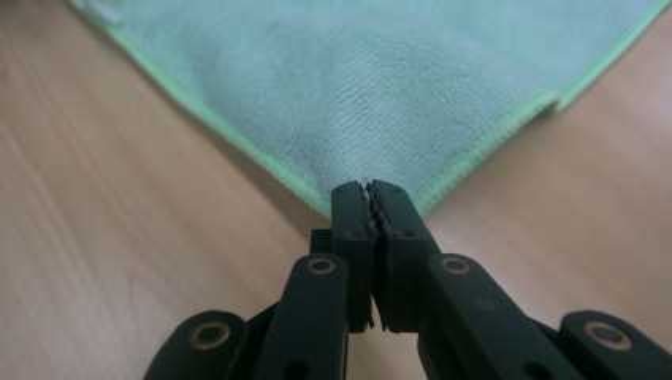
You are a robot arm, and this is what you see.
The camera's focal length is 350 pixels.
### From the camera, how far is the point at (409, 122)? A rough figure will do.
14 cm.

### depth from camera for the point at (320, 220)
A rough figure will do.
15 cm.

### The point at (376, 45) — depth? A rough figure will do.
15 cm.

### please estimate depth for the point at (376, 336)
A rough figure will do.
13 cm.

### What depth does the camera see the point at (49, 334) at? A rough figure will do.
14 cm.

